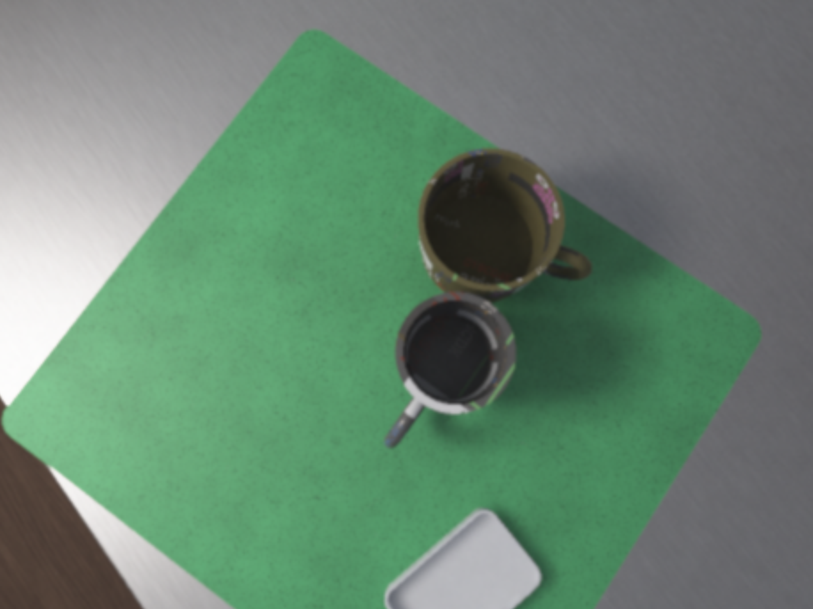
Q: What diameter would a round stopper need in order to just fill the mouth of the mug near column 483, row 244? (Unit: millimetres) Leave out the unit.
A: 86
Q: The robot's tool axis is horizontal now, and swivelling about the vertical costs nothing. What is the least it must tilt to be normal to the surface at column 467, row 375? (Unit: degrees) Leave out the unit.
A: 90
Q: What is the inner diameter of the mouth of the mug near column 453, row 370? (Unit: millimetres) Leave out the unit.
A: 64
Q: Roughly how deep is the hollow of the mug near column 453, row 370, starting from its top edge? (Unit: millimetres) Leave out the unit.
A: 92
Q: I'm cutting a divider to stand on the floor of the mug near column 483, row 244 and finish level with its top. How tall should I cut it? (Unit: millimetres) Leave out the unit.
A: 83
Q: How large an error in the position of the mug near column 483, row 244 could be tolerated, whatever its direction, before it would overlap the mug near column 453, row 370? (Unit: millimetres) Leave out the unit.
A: 5
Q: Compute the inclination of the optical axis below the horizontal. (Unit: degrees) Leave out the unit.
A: 83
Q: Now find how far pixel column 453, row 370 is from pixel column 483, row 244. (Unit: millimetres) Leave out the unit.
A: 99
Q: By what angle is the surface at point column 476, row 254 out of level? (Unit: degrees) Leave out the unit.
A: 0
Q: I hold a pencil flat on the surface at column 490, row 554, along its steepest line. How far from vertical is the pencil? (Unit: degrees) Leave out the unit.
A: 90
